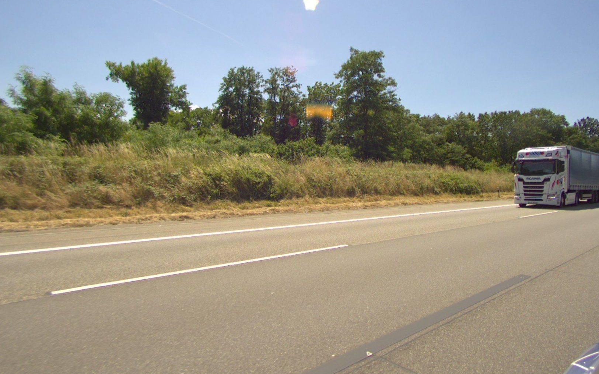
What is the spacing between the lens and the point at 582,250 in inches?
327

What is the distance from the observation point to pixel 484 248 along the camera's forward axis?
8331mm

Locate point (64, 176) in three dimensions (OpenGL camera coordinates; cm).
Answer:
(-921, 38, -1411)

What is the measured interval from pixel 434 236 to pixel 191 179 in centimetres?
1128

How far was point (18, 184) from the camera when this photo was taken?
12.7m

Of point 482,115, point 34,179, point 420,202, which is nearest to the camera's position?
point 34,179

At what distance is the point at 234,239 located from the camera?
9.32 metres

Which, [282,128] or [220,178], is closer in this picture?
[220,178]

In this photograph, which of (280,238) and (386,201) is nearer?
(280,238)

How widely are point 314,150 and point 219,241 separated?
89.3 feet

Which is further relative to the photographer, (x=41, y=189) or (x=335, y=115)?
(x=335, y=115)

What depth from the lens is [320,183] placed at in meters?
22.2

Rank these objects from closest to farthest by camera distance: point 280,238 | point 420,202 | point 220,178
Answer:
point 280,238 < point 220,178 < point 420,202

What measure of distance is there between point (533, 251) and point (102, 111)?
86.9ft

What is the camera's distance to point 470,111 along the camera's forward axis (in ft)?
248

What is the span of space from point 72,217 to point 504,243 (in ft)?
43.4

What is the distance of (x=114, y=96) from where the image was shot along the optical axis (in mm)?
24839

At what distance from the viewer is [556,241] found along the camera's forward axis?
30.9ft

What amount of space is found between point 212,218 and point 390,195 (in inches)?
570

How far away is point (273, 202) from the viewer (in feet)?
60.1

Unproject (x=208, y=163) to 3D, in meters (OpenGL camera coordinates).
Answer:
(-4.83, 1.19, -19.31)

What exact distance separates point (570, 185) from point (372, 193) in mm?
12669

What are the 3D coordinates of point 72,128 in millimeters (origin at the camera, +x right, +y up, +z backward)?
(-14511, 3591, -22979)
